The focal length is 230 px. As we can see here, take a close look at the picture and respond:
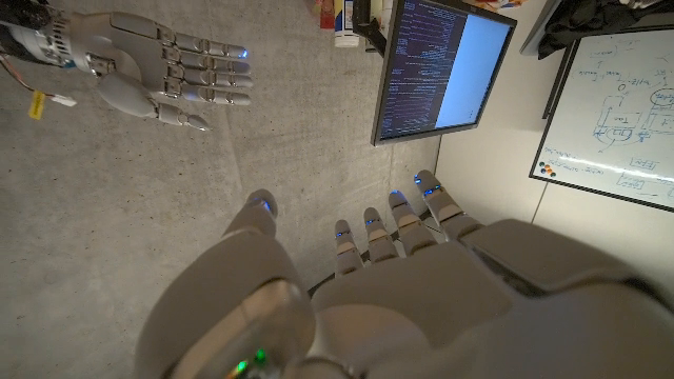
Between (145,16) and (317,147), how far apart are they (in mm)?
826

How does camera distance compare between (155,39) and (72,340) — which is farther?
(72,340)

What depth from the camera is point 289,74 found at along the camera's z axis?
1.096 m

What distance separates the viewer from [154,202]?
3.005 ft

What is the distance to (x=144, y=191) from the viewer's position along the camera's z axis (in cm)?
88.4

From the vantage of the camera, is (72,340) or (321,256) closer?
(72,340)

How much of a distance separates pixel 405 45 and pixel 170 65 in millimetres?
564

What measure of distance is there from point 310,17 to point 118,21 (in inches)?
38.17

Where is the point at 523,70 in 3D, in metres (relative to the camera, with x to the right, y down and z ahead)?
(1.308, -0.848, 1.641)

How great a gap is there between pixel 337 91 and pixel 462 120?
26.62 inches

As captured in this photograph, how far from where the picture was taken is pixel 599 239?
5.120ft

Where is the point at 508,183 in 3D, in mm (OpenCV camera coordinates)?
(1398, -132, 1918)

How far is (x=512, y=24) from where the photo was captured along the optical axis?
2.825 feet

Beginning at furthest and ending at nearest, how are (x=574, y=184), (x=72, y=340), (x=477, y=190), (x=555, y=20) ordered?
(x=477, y=190) → (x=574, y=184) → (x=555, y=20) → (x=72, y=340)

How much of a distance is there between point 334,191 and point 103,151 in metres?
1.099

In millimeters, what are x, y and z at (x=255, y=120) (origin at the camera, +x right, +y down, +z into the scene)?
(-377, -338, 1065)

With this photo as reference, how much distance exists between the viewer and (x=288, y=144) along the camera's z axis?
3.995ft

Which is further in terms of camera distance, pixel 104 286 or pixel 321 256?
pixel 321 256

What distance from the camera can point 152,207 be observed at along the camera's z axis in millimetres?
918

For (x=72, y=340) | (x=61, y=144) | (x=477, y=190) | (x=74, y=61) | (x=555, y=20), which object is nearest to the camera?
(x=74, y=61)

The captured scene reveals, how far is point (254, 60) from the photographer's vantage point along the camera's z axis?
97.9 cm

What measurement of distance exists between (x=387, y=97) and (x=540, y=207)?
6.001ft

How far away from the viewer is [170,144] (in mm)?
885
